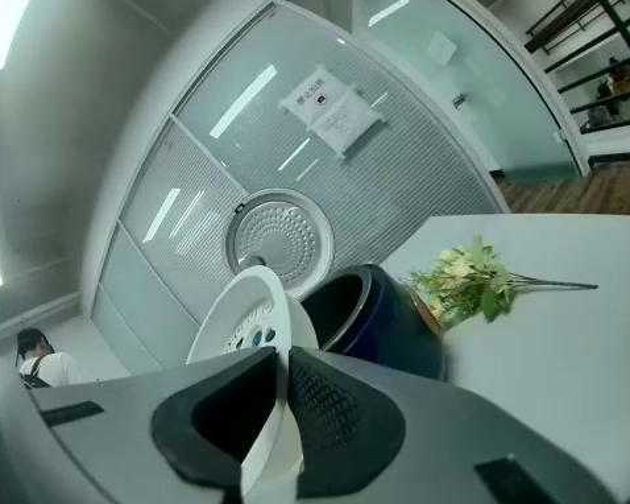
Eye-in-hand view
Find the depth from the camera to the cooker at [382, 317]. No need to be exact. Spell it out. twenty-two centimetres
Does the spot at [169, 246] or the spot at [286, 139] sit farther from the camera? the spot at [169, 246]
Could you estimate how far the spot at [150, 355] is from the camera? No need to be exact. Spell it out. one hundred seventy centimetres
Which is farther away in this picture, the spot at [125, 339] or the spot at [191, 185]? the spot at [125, 339]
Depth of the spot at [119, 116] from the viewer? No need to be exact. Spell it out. one hundred five centimetres
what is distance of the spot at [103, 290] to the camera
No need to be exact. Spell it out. one hundred sixty-one centimetres
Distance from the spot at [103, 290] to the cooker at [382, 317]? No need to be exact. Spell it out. three hundred four centimetres
